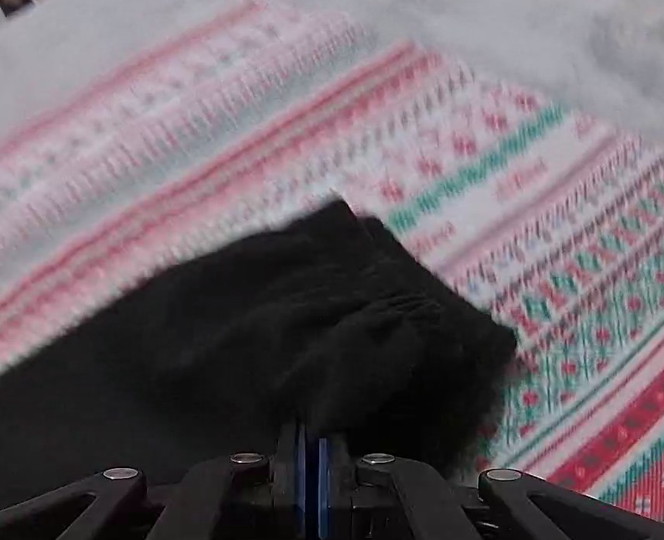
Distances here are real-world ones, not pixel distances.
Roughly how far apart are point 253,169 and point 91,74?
39.1 cm

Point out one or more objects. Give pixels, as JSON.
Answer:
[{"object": "pants", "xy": [316, 315]}]

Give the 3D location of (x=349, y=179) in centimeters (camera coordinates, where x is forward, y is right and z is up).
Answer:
(32.5, 1.0, 5.1)

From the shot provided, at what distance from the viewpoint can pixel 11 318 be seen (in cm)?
33.2

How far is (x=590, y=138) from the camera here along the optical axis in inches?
11.99

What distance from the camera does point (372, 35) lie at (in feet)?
1.479

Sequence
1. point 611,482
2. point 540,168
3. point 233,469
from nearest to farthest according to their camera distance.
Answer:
1. point 233,469
2. point 611,482
3. point 540,168

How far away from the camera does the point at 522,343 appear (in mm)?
231

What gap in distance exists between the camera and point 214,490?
81 millimetres

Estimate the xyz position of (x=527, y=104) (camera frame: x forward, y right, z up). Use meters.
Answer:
(0.339, 0.124, 0.105)

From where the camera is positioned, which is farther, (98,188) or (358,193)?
(98,188)

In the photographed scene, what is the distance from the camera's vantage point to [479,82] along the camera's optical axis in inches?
14.53

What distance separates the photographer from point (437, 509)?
3.02 inches

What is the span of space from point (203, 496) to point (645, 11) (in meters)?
0.477

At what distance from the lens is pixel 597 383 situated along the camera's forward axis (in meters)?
0.214

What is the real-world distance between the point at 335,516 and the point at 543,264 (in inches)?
7.68

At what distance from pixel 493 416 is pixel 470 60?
0.915ft

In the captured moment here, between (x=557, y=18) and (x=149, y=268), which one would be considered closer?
(x=149, y=268)
